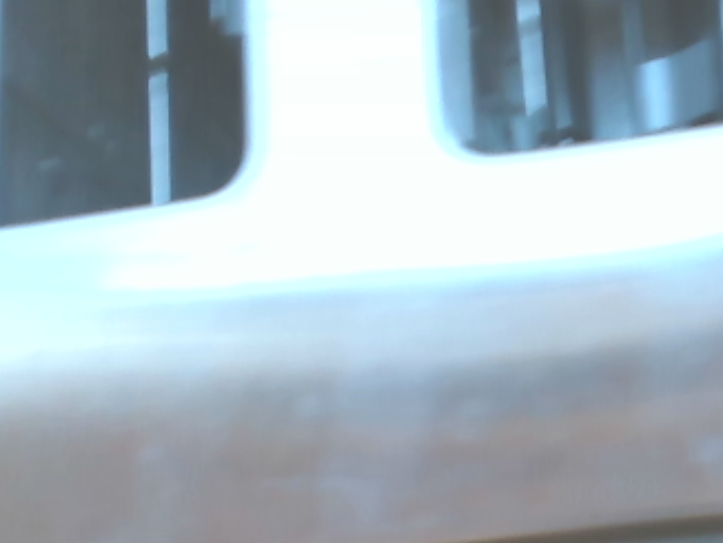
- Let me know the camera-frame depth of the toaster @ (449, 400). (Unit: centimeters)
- 12.4 centimeters
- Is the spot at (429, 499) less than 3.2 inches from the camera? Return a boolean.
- false
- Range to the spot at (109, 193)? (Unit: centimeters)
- 20.2 centimeters
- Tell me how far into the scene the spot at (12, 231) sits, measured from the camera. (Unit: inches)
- 5.6 inches
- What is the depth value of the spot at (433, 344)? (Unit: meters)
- 0.126 meters
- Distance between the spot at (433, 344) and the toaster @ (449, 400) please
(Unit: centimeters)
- 0.6 centimeters
